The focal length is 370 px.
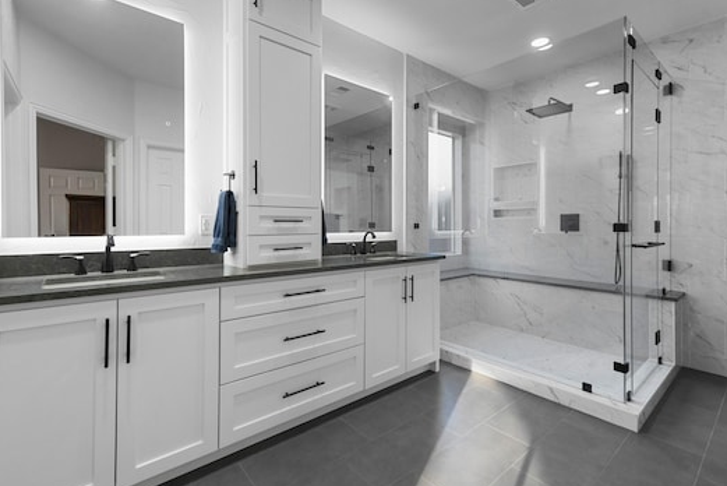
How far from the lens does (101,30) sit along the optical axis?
1.96 metres

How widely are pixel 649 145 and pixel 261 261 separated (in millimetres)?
2893

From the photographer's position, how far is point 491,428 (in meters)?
2.08

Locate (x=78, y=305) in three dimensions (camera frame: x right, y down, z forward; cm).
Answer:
(-104, 22, 141)

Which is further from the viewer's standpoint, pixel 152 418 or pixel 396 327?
pixel 396 327

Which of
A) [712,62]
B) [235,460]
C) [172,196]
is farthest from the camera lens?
[712,62]

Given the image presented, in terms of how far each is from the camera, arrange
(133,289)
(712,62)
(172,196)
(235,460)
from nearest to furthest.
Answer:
(133,289) → (235,460) → (172,196) → (712,62)

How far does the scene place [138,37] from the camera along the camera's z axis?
2062 millimetres

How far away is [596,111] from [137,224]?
358cm

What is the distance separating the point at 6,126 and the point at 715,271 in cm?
450

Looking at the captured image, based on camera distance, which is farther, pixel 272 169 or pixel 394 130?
pixel 394 130

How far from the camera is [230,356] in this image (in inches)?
70.6

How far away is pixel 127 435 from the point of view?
5.03 feet

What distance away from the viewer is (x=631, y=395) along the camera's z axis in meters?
2.19

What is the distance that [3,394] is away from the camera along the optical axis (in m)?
1.30

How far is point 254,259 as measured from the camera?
2200 mm

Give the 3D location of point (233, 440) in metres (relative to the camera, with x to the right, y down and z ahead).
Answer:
(-0.60, 0.92, 1.82)

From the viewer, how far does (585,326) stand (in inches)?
127

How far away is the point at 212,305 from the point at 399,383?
4.87 feet

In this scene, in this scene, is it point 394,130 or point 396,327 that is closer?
point 396,327

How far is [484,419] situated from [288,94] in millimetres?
2271

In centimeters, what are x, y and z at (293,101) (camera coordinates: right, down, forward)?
(-43, -90, 229)

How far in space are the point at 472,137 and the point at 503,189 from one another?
0.64 meters
